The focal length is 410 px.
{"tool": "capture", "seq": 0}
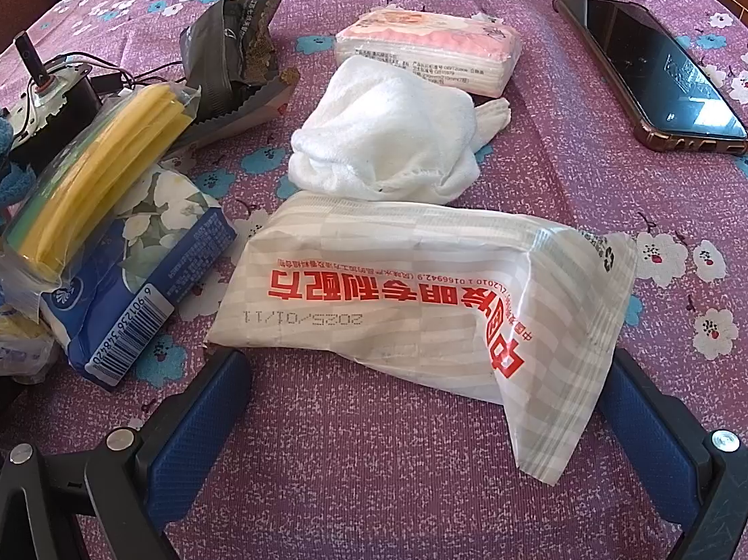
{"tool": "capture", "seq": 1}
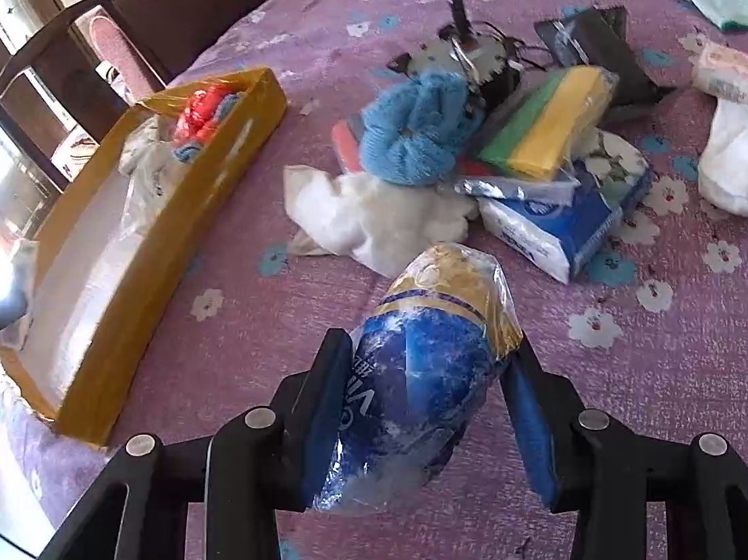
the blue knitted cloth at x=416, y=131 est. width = 46 mm
